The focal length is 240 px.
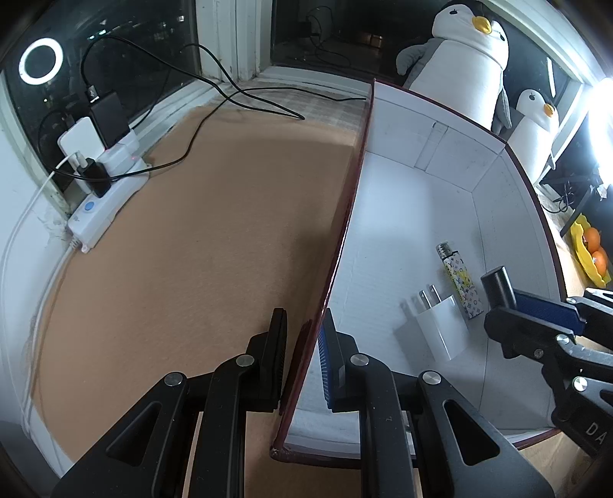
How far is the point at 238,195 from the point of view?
22.9cm

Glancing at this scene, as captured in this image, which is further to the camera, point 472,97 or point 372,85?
point 472,97

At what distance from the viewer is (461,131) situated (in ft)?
0.68

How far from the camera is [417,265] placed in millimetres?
204

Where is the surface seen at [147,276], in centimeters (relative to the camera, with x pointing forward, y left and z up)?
(17.8, 13.9, -2.0)

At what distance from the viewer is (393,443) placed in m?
0.04

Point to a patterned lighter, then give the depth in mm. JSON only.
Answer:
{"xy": [460, 280], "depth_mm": 191}

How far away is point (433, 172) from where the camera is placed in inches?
10.72

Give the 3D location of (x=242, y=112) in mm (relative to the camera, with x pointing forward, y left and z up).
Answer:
(317, 95, 225)

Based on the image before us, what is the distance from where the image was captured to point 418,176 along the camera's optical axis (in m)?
0.27

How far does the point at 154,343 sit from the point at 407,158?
0.34 meters

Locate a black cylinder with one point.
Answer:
[498,285]

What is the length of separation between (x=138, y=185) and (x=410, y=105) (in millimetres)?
329

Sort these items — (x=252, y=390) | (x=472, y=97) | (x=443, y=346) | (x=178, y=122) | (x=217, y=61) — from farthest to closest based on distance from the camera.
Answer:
(x=217, y=61)
(x=178, y=122)
(x=472, y=97)
(x=443, y=346)
(x=252, y=390)

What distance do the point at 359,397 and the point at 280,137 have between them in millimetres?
302

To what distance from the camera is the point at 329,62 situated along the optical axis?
0.39 metres

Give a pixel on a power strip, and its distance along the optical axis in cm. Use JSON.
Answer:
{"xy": [104, 207], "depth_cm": 18.5}

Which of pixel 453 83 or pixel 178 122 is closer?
pixel 453 83

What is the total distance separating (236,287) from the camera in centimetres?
18.2

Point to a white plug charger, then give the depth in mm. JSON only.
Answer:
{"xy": [441, 326], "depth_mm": 158}

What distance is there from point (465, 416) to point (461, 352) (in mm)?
156
